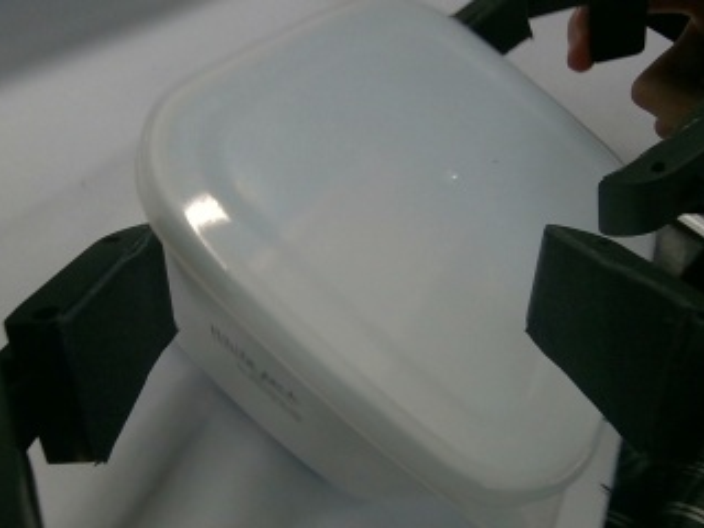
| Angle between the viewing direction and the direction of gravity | 39° |
